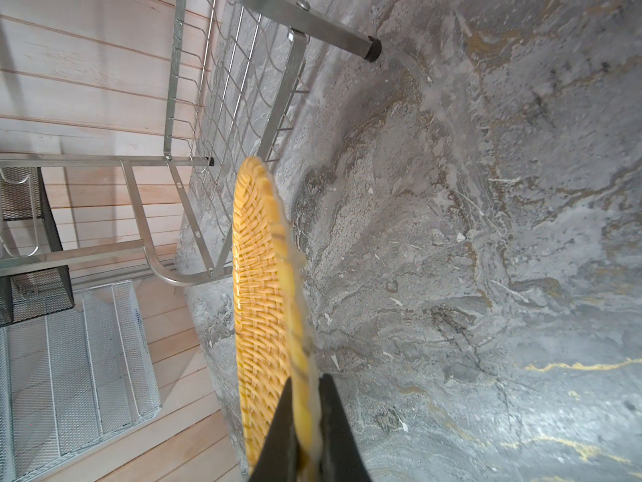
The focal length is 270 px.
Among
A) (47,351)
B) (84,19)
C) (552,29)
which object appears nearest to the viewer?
(552,29)

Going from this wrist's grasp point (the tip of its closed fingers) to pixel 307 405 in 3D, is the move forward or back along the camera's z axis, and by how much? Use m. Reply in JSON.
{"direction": "back", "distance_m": 0.028}

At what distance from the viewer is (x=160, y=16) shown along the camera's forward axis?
15.65 inches

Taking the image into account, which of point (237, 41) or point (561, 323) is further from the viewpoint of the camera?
point (237, 41)

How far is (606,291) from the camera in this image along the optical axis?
156mm

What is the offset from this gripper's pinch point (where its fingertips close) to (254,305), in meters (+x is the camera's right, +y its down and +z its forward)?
(-0.038, -0.012, 0.071)

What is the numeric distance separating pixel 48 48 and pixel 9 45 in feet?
0.133

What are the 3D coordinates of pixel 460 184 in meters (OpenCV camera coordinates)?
(0.101, -0.039, 0.201)

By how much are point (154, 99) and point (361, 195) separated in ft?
1.515

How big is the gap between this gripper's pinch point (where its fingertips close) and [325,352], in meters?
0.266

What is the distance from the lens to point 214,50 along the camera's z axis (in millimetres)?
448

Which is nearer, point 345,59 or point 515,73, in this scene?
point 515,73

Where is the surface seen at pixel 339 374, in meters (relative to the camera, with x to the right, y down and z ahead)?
(0.021, 0.153, 0.333)

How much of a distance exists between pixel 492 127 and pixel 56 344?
90.5 centimetres

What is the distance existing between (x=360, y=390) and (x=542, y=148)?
0.268m

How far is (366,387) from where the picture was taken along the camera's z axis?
11.86 inches

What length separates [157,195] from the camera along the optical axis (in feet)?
2.181

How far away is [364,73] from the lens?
245 mm

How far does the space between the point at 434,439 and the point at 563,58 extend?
0.914 feet

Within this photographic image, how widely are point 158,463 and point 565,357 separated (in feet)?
2.927

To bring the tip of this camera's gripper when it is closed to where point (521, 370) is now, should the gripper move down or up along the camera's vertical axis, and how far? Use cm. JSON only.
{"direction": "down", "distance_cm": 3.3}

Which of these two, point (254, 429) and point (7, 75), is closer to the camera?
point (254, 429)

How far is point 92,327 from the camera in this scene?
66.1 centimetres

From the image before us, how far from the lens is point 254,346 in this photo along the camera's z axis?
0.554 ft

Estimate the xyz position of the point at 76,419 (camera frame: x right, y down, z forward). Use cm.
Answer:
(-54.0, 36.7, 57.3)

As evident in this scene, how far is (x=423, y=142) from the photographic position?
8.49 inches

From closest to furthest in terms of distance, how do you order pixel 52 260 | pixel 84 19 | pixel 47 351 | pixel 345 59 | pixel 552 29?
pixel 552 29 < pixel 345 59 < pixel 52 260 < pixel 84 19 < pixel 47 351
